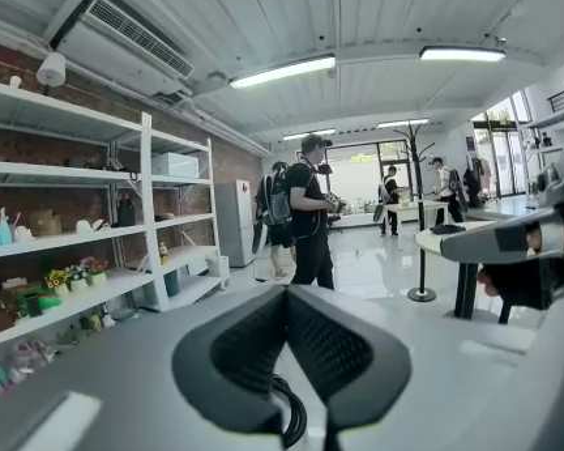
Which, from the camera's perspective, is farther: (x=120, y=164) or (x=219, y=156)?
(x=219, y=156)

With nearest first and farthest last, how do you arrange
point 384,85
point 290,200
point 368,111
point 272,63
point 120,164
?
point 290,200, point 120,164, point 272,63, point 384,85, point 368,111

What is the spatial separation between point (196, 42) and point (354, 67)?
6.688ft

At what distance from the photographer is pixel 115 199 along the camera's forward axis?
1582 mm

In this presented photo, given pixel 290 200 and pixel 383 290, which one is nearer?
pixel 290 200

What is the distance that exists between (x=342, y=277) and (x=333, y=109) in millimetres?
3150

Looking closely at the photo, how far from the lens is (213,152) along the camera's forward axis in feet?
11.134

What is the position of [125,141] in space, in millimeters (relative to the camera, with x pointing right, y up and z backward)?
(-1538, 762, -1536)

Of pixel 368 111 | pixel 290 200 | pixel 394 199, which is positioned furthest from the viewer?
pixel 394 199

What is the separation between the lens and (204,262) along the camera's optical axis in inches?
119.01

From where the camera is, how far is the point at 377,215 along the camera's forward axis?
4.034m

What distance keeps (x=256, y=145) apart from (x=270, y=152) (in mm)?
768

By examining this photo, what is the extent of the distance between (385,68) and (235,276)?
12.316ft

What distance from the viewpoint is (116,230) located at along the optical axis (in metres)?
1.150

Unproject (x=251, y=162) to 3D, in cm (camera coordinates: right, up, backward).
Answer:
(-82.9, 165.6, -504.1)

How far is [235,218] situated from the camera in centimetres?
312.0

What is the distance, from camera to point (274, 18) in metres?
1.239

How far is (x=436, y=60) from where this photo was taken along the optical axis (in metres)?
1.708

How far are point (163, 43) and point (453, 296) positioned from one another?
3.553 m

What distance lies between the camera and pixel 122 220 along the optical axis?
125.4 centimetres

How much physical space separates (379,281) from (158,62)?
3364 mm

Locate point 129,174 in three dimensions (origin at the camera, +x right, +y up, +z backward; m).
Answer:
(-1.126, 0.340, -1.225)
